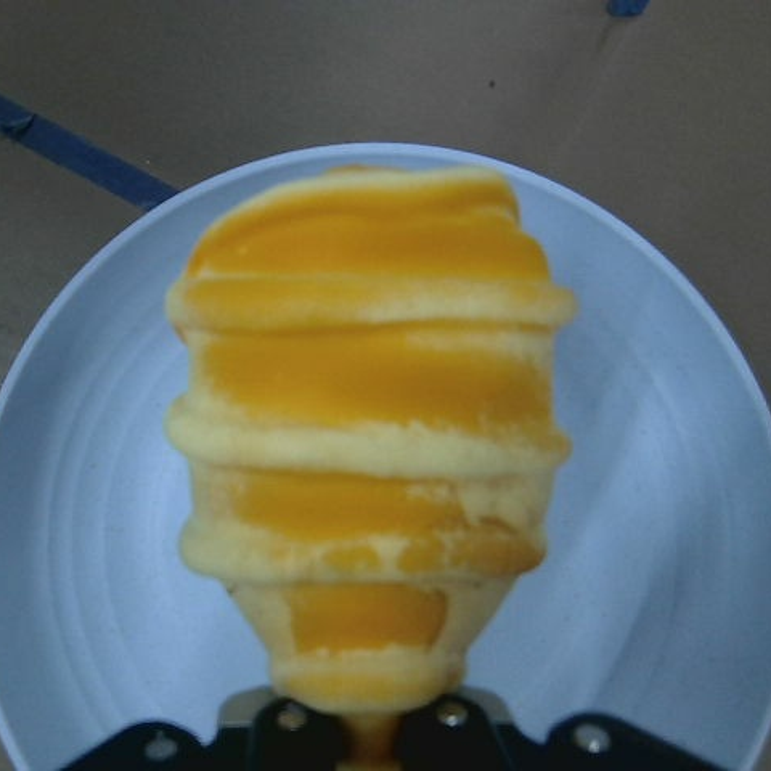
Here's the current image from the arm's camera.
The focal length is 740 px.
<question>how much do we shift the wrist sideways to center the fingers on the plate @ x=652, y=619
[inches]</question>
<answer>Approximately 3.2 inches right.</answer>
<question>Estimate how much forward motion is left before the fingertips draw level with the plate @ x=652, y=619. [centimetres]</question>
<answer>Around 3.3 centimetres forward.</answer>
